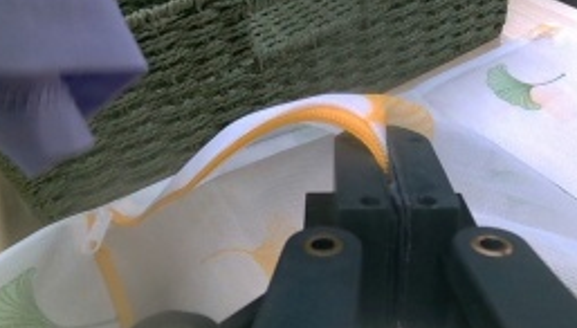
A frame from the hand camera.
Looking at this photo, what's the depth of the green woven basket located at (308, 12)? Looks like 30.9 cm.
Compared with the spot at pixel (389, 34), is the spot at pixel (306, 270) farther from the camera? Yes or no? No.
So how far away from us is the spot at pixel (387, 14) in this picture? Estimated at 32.9 cm.
